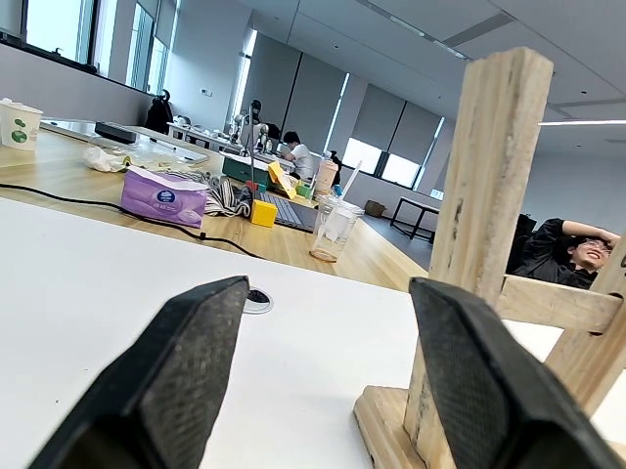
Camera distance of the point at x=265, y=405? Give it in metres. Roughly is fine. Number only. 0.21
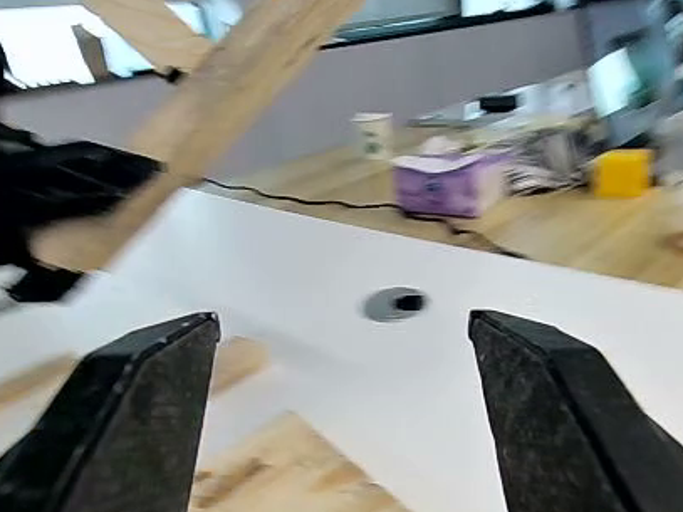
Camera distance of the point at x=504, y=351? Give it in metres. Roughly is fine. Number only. 0.08
